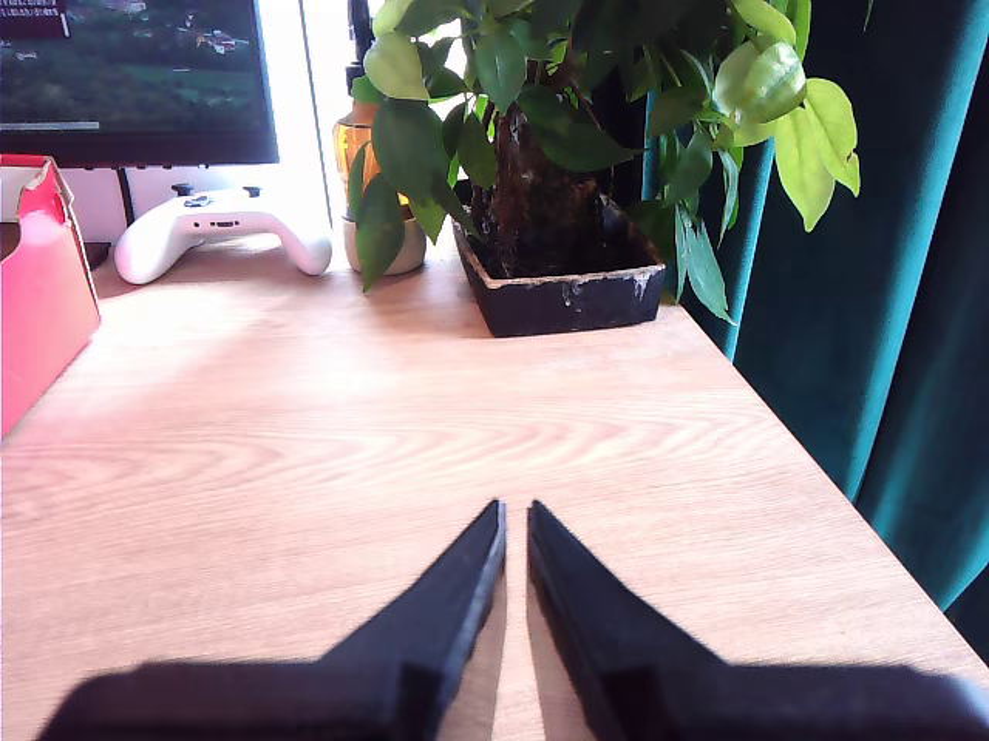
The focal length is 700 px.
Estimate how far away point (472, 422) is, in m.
0.38
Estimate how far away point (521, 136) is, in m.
0.47
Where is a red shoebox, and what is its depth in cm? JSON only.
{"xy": [37, 292], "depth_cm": 38.8}
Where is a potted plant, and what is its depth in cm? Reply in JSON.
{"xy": [540, 187], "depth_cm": 48.8}
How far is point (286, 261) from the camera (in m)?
0.57
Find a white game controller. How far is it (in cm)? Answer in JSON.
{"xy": [217, 233], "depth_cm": 54.6}
